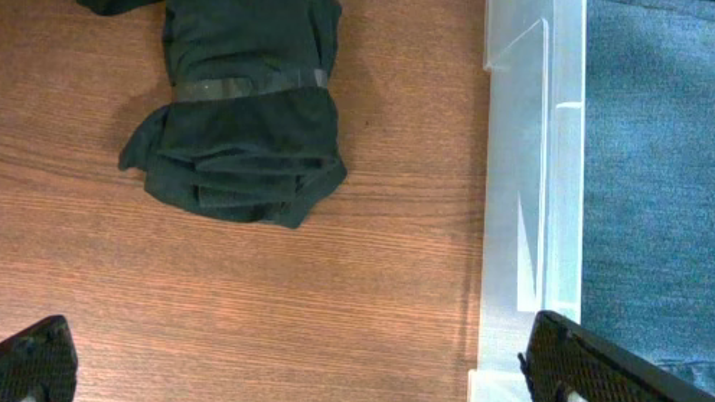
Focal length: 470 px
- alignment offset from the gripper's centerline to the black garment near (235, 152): 4.3 cm left, then 4.2 cm down
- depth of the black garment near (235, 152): 28.8 cm
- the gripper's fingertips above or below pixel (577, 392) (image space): above
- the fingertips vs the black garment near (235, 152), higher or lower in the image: lower
